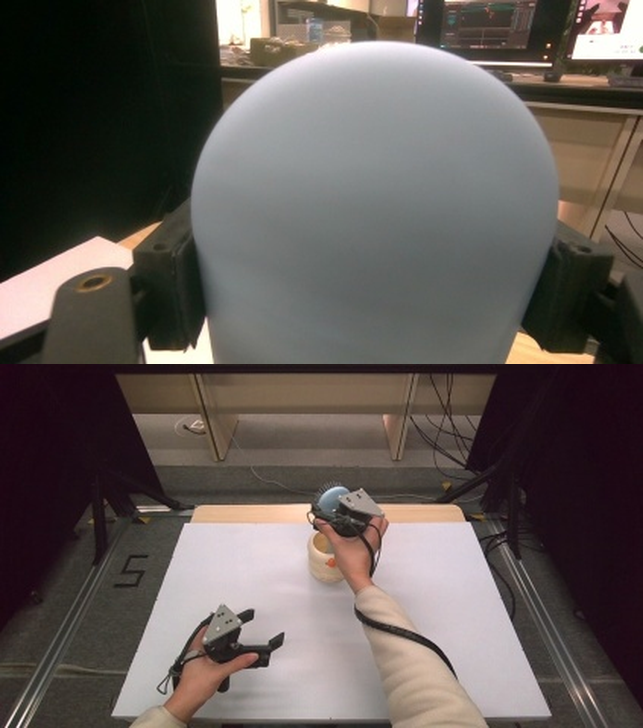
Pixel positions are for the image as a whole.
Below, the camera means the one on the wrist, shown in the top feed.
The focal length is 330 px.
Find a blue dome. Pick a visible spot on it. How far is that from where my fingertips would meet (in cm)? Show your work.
Where the fingertips would meet: pixel (346, 207), depth: about 11.2 cm
Blue dome: pixel (375, 188), depth: about 6.0 cm
Forward = object depth - fingertip depth = 6.0 - 11.2 = -5.2 cm
Right of the fingertips: about 0.1 cm
Down from the fingertips: about -0.7 cm
Total distance = sqrt(forward^2 + right^2 + down^2) = sqrt((-5.2)^2 + 0.1^2 + (-0.7)^2) = 5.2 cm
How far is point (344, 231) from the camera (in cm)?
6.1
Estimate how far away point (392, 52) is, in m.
0.06
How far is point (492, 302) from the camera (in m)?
0.07
